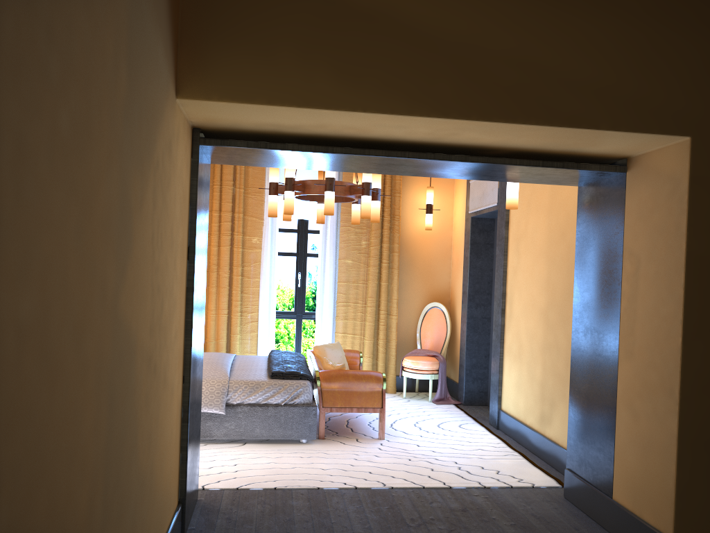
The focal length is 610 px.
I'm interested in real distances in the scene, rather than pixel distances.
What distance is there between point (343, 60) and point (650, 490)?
2.70 m

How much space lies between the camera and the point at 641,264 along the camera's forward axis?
342cm

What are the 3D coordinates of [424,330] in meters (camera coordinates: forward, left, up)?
(7.62, -0.86, -0.64)

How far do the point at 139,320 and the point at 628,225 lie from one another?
2.76 metres

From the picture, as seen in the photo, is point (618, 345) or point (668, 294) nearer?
point (668, 294)

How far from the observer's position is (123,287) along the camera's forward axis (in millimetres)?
1898

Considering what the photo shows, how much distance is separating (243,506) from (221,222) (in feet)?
13.6

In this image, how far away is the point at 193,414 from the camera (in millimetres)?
3482

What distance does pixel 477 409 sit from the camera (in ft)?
22.5

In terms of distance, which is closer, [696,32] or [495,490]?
[696,32]

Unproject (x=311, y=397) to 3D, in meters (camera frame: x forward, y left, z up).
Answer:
(5.22, 0.37, -1.00)

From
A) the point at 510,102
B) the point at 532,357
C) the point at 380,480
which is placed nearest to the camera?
the point at 510,102

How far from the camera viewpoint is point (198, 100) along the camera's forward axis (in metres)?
2.74

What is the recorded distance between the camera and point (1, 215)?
104 cm

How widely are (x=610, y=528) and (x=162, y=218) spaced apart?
3038 millimetres

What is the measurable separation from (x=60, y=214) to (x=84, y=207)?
6.7 inches

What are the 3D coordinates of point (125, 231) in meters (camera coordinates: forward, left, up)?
(1.91, 0.71, 0.15)

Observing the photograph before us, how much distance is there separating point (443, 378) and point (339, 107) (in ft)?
16.1

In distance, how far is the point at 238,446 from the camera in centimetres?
503

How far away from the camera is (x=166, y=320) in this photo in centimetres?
269

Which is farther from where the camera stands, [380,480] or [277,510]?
[380,480]

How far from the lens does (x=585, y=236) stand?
159 inches

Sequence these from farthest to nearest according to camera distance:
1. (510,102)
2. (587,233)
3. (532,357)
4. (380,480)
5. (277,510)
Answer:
(532,357), (380,480), (587,233), (277,510), (510,102)
